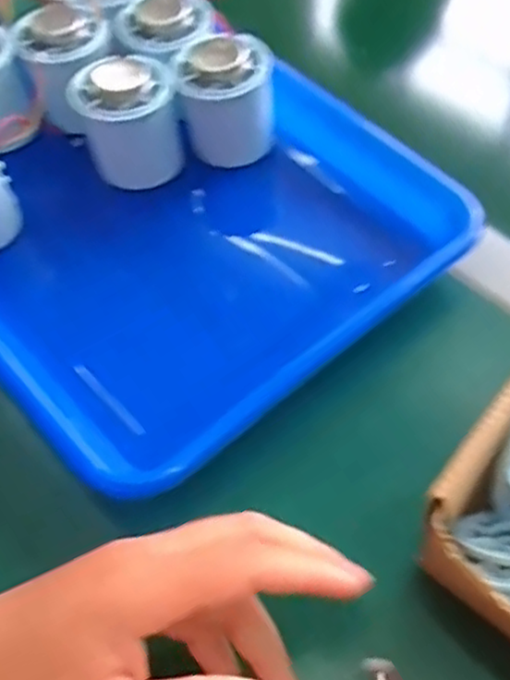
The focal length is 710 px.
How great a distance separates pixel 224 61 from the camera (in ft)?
1.366

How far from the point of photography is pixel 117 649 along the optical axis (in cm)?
22.8

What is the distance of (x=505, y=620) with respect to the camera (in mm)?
232

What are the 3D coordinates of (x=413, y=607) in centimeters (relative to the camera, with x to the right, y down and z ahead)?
(7.4, 12.5, 31.5)

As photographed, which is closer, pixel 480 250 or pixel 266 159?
pixel 480 250

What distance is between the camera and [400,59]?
126.4cm

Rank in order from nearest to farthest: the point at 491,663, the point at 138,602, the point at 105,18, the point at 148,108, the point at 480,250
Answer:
1. the point at 138,602
2. the point at 491,663
3. the point at 480,250
4. the point at 148,108
5. the point at 105,18

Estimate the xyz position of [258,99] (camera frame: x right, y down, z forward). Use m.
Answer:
(0.003, -0.135, 0.427)

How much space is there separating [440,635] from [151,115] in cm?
31.4

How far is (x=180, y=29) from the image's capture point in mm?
447

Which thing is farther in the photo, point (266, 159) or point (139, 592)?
point (266, 159)

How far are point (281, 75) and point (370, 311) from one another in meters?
0.160

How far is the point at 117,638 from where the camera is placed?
0.748ft

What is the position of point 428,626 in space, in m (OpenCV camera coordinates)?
(0.080, 0.133, 0.311)

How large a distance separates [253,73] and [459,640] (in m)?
0.319

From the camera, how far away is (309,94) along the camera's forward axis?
0.444 metres

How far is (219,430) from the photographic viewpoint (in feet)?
1.046

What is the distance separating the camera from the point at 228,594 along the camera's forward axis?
0.781 ft

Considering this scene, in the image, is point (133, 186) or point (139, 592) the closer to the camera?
point (139, 592)

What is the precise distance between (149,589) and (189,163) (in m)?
0.292

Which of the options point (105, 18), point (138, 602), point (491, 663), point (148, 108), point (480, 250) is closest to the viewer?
point (138, 602)

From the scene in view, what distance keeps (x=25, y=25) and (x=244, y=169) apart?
14.8 centimetres
